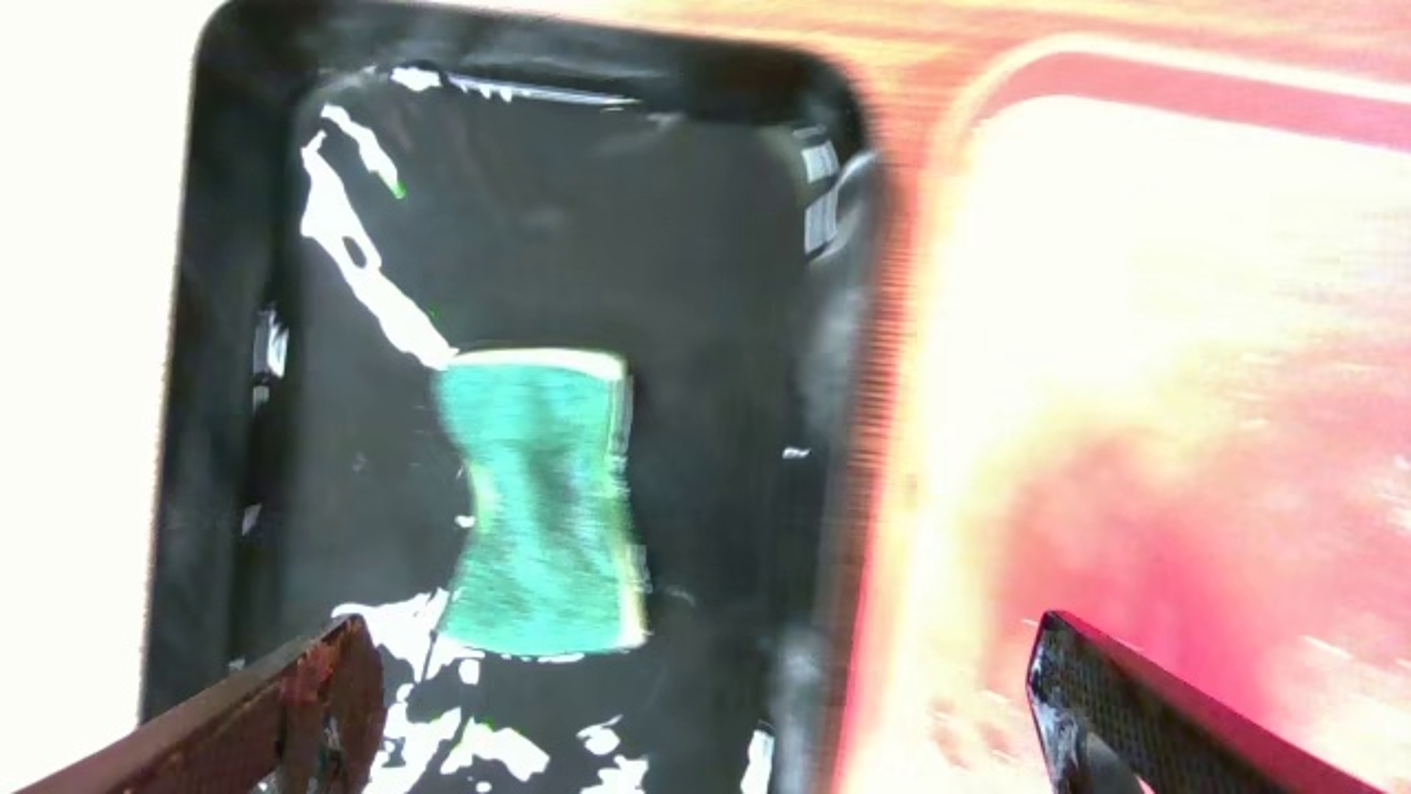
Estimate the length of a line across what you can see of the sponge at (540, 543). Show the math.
Real size: about 8.8 cm
Endpoints: (537, 348), (542, 653)
Size in the image = sqrt((542 - 537)^2 + (653 - 348)^2) = 305 px
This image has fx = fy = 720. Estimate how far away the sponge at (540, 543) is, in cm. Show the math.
Distance from the camera = focal length * real size / size in the image = 720 * 8.8 / 305 = 20.8 cm
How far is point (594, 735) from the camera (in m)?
0.236
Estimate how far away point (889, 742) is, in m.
0.243
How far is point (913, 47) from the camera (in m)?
0.235
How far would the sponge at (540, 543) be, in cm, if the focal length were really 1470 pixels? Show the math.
Distance from the camera = focal length * real size / size in the image = 1470 * 8.8 / 305 = 42.4 cm
